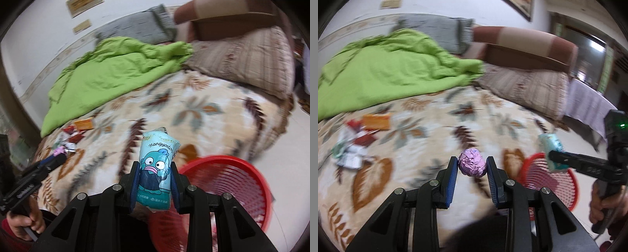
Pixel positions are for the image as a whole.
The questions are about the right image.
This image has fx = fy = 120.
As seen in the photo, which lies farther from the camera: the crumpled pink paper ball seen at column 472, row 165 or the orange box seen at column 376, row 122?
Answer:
The orange box.
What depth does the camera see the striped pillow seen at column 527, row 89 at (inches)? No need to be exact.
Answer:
Roughly 23 in.
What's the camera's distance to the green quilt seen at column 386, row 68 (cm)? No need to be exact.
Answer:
The green quilt seen at column 386, row 68 sits about 46 cm away.
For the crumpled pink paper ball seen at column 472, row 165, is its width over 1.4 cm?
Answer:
yes
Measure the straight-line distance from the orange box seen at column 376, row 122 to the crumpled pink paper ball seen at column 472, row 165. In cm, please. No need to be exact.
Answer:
approx 35 cm
